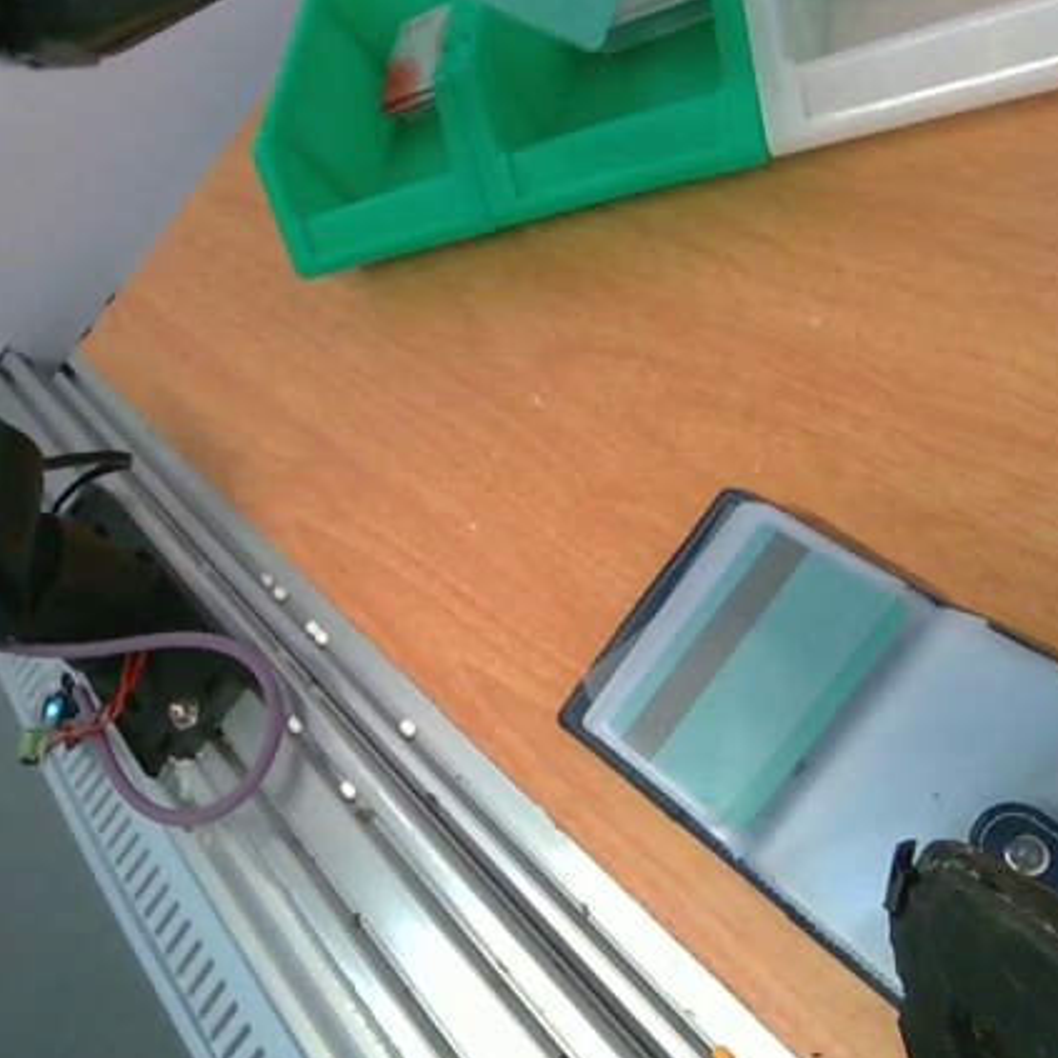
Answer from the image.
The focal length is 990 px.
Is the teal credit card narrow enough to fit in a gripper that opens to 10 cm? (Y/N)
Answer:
Y
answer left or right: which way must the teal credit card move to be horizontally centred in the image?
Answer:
left
